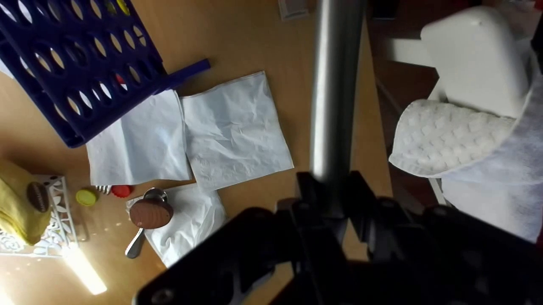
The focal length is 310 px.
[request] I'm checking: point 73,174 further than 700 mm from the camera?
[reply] nope
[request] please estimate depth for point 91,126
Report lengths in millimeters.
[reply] 234 mm
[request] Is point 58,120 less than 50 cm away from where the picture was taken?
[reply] yep
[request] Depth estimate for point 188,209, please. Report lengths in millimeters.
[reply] 537 mm
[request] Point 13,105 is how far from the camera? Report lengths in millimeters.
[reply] 469 mm
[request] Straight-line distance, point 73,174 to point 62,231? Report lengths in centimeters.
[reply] 12.6 cm
